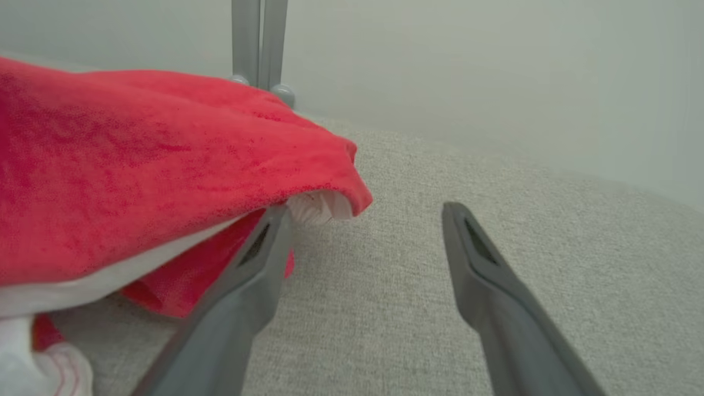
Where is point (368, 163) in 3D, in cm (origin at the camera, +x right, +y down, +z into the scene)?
(1.2, -2.4, 26.9)

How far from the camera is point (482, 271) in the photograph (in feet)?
0.270

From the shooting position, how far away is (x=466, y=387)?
160 mm

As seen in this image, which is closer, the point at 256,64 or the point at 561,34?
the point at 561,34

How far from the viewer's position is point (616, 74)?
1.722 feet

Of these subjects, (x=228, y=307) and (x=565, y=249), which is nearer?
(x=228, y=307)

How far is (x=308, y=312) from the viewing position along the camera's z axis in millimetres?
169

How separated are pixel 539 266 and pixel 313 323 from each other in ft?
0.463

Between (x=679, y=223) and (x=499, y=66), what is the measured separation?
1.024 feet

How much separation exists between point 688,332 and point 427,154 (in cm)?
19.4

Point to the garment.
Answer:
[52, 162]

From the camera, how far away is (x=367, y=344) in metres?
0.164

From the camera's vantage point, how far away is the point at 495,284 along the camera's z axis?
0.079 m

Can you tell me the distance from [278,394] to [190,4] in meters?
0.545

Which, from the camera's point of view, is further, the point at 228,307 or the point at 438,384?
the point at 438,384

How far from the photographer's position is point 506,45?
51.5 cm

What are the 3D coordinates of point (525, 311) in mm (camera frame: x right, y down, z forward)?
(33, 21, 72)

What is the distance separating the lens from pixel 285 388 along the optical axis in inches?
5.67
